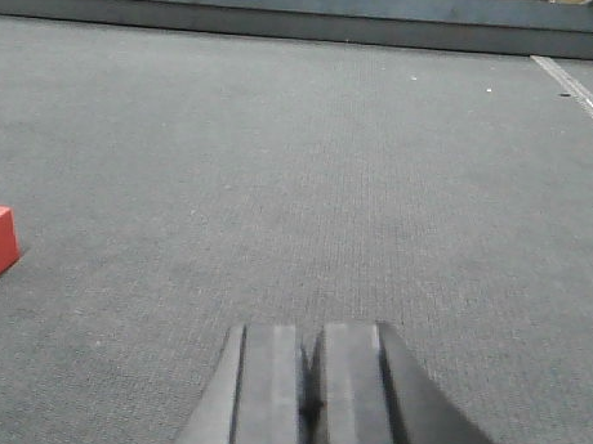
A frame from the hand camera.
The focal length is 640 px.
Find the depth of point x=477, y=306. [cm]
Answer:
Approximately 37.2 cm.
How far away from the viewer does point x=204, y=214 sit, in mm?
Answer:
Approximately 458 mm.
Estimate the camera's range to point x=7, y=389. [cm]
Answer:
Approximately 29.7 cm.
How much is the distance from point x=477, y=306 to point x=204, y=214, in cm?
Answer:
Approximately 19.9 cm.
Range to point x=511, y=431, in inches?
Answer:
Approximately 11.3 in.
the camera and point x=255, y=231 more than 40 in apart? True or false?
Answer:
False.
